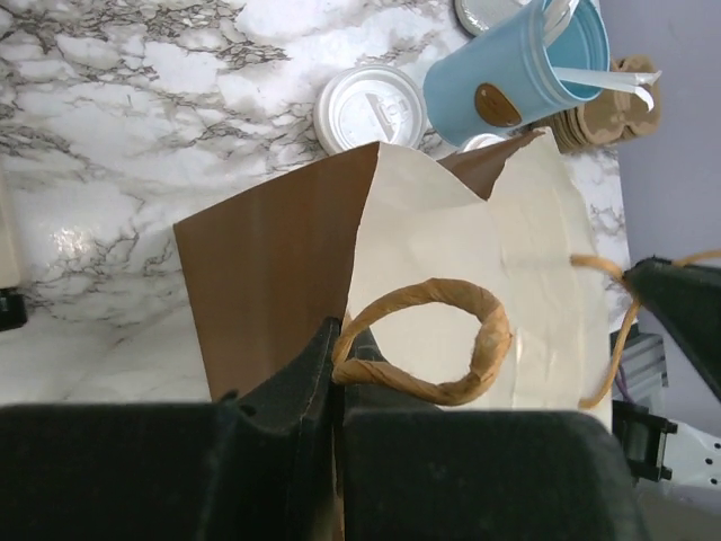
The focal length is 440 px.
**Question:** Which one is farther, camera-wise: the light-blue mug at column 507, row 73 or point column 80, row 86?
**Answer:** The light-blue mug at column 507, row 73, it's more distant.

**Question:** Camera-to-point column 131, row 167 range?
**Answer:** Looks like 0.346 m.

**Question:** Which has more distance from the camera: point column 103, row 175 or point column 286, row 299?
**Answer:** My answer is point column 103, row 175.

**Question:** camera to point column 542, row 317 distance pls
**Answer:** About 0.207 m from the camera.

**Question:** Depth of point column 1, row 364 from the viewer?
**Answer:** That's 0.301 m.

